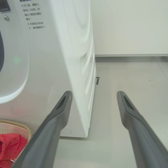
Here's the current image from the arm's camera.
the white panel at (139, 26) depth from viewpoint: 740mm.
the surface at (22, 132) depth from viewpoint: 403mm.
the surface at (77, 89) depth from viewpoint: 317mm.
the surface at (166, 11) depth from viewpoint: 668mm.
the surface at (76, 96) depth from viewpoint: 311mm.
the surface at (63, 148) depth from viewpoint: 447mm.
